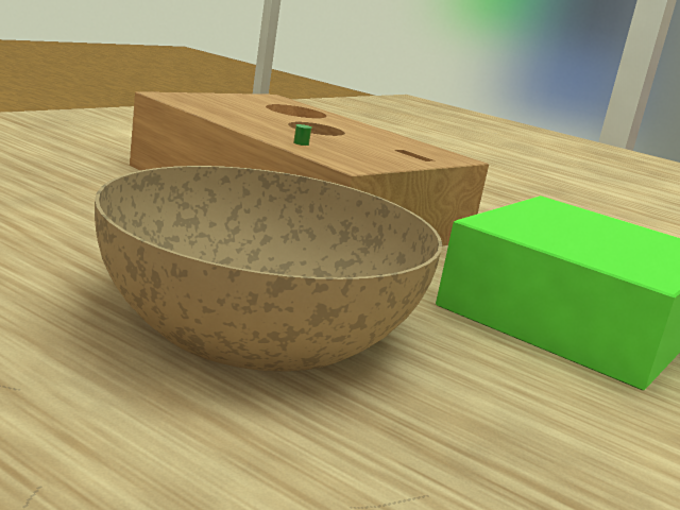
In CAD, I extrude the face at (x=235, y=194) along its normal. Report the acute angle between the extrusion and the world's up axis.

78 degrees

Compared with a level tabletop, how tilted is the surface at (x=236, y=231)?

58 degrees

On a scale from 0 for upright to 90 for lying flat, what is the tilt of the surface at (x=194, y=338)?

37 degrees

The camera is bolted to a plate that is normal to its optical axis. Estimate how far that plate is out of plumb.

19 degrees

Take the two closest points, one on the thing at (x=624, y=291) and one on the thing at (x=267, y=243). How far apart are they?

1in

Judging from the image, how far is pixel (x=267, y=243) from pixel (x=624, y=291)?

6in

